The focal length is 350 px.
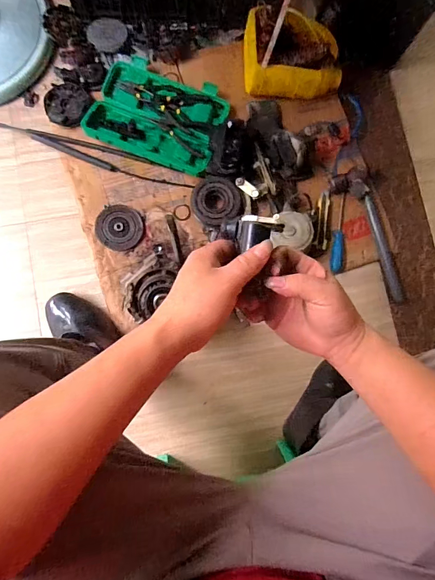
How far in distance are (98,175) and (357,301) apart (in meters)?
0.691

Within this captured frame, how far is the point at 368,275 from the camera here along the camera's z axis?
33.09 inches

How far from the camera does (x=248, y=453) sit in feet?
2.553

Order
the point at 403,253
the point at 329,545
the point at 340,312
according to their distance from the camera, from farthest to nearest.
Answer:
1. the point at 403,253
2. the point at 329,545
3. the point at 340,312

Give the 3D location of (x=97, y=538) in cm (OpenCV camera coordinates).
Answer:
(-12.3, 25.5, 35.6)

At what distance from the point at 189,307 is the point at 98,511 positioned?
0.826ft

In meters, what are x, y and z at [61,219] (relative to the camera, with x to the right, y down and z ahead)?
(-0.359, -0.163, 0.797)

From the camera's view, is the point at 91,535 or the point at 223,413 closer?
the point at 91,535

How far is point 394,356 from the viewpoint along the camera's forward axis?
1.121 ft

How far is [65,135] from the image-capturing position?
2.700 ft

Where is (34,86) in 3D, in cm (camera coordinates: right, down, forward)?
(-44.9, -49.9, 84.8)

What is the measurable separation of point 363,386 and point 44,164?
2.696 feet

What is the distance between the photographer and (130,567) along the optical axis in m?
0.356

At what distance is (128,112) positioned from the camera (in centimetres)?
82.1

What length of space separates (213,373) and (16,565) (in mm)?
573

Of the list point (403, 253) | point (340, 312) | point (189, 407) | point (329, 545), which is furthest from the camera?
point (403, 253)

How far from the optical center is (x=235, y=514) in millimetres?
395

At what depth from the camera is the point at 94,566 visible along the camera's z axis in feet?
1.135

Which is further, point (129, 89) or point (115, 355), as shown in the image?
point (129, 89)

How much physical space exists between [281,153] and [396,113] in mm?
350

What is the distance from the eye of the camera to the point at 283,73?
798 millimetres

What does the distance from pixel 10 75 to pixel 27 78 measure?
0.040 meters

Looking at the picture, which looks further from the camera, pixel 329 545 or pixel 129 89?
pixel 129 89
